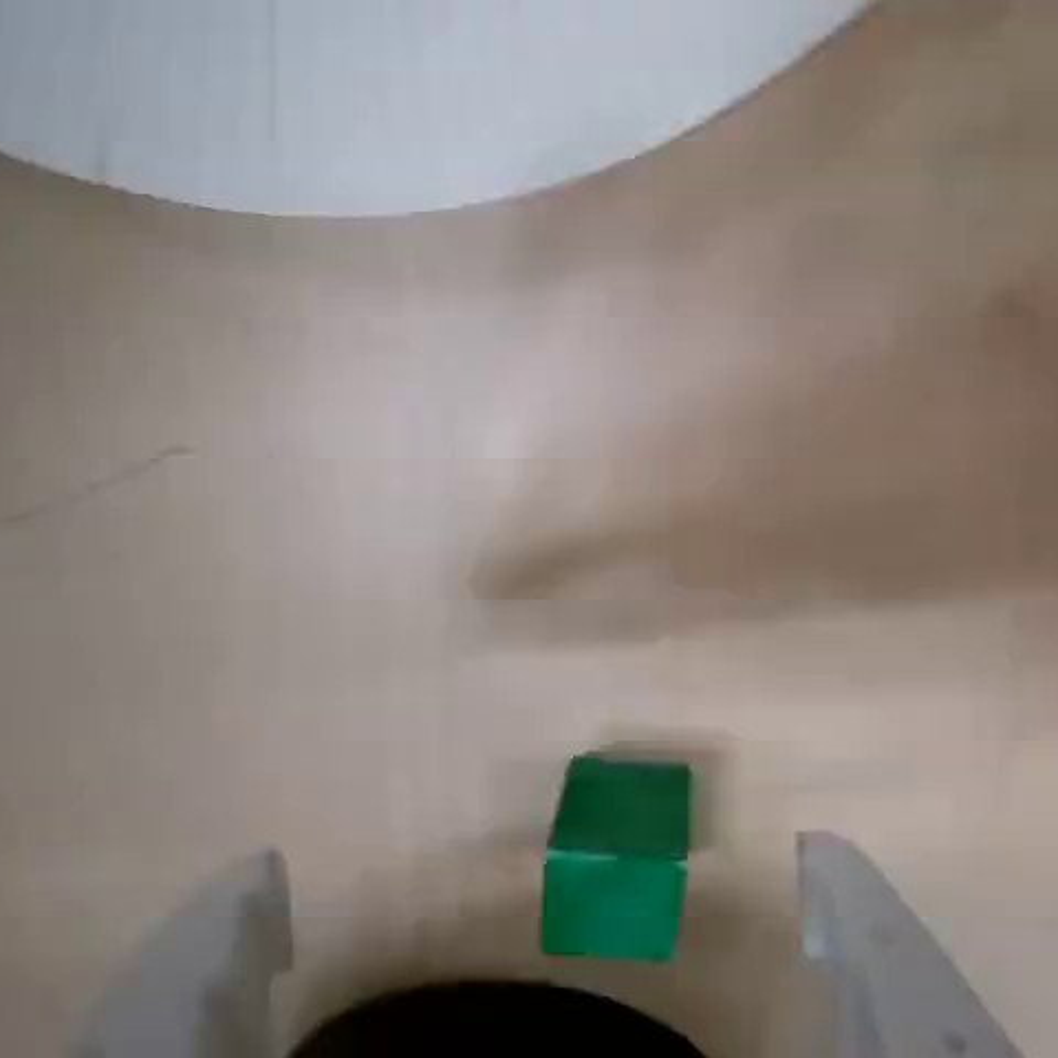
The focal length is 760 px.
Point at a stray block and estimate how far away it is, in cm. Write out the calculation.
Pixel: (618, 847)
Edges: (548, 853), (686, 864)
Span in pixels = √((686 − 548)² + (864 − 853)²) = 138 px
Actual span ≈ 2.0 cm
Distance = focal length × actual span / span in pixels = 760 × 2.0 / 138 = 11.0 cm
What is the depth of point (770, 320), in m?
0.105
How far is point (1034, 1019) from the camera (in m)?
0.154
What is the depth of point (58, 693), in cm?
13.3
